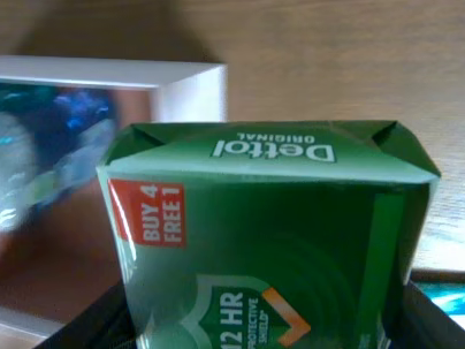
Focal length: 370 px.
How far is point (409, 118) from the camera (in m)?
0.242
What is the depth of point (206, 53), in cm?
26.5
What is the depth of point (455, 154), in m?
0.241
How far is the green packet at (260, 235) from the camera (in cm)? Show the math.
Actual span ~ 5.0 cm
Opposite edges: (115, 235), (418, 235)
Span in pixels = 418 - 115 = 303 px
Distance from the camera = focal length * actual span / span in pixels = 370 * 5.0 / 303 = 6.1 cm
